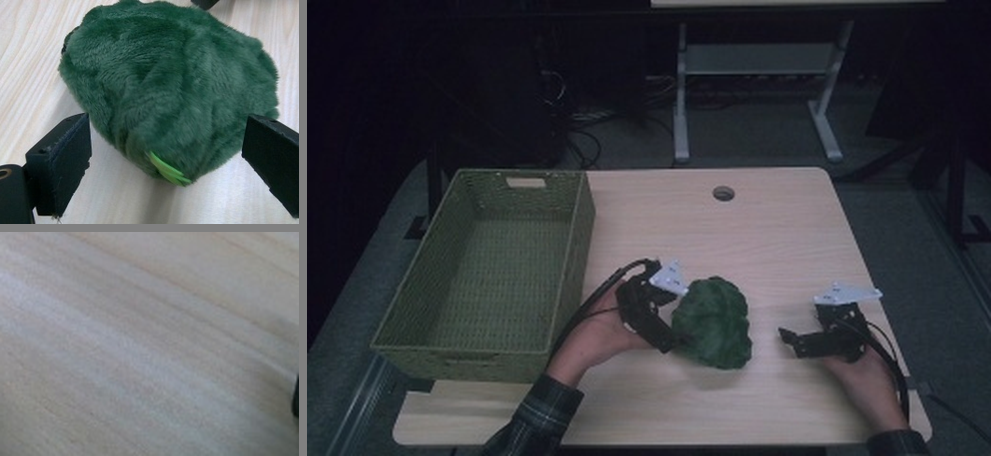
Measured from the camera, the counter at x=158, y=235 is 12.3 centimetres away.
Measured from the camera, the spot at pixel x=146, y=336 is 11.0 centimetres away.
Measured from the camera, the spot at pixel x=236, y=272 is 12.3 centimetres away.
Measured from the camera, the spot at pixel x=230, y=415 is 10.6 centimetres away.
